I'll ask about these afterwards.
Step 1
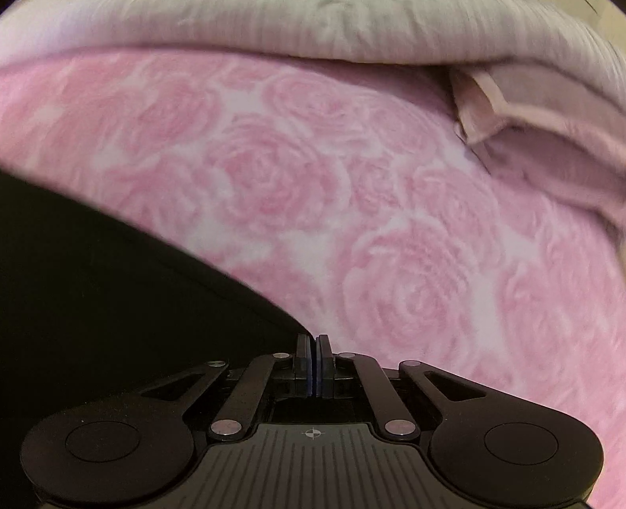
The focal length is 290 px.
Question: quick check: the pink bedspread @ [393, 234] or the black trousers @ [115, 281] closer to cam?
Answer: The black trousers

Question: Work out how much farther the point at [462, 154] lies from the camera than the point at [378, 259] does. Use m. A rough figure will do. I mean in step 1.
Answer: ~0.12 metres

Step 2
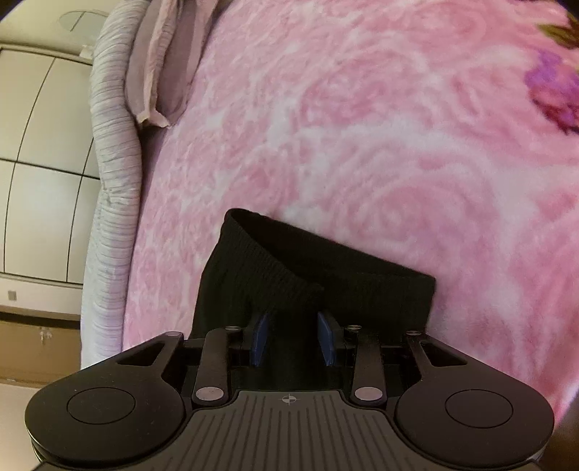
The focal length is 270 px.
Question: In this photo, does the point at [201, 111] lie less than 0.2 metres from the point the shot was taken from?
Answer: No

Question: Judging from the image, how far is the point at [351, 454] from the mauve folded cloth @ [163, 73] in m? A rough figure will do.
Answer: ~0.74 metres

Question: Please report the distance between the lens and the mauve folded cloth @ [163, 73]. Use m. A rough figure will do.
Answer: ~0.51 metres

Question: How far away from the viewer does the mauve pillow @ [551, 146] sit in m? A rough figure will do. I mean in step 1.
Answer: ~0.30 metres

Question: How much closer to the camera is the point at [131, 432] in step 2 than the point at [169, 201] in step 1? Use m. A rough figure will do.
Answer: 0.16 metres

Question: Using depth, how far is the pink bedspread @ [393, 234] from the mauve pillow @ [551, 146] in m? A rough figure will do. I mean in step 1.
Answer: ~0.32 metres

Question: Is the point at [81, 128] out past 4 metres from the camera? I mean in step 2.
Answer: No

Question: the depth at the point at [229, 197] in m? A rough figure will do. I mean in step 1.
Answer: ~0.21 metres

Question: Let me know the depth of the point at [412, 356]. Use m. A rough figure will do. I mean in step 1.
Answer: ~0.18 metres

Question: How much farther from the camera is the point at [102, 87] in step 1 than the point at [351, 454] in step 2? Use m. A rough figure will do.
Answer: 0.22 metres

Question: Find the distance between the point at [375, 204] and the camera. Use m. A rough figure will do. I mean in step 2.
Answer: ~0.17 metres

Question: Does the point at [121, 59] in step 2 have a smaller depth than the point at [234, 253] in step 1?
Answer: No

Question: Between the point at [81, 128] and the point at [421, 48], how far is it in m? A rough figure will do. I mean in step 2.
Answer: ~2.24 metres

